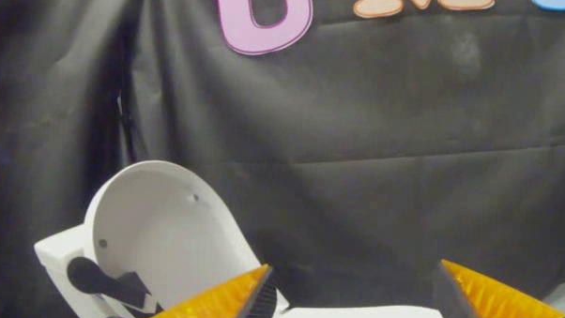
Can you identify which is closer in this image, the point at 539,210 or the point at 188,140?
the point at 539,210

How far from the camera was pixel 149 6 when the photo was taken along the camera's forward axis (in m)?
0.85

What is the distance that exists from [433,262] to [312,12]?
2.576 ft

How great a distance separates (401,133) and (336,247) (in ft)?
1.22

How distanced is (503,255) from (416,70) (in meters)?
0.58

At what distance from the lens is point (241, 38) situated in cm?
76.2

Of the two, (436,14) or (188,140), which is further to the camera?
(188,140)

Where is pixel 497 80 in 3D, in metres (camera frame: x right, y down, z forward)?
(0.470, -0.207, 0.544)

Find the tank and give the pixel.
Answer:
(61, 268)

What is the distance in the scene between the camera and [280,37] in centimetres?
72.1

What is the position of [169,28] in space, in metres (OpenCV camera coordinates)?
(-0.379, -0.453, 0.846)

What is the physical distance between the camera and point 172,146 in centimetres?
89.2

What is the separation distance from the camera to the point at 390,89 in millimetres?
643

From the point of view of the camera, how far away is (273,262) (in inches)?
33.62

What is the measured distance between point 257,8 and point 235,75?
0.22m

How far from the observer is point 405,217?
0.68m

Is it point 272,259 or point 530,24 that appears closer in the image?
point 530,24

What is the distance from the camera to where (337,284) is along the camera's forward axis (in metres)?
0.79
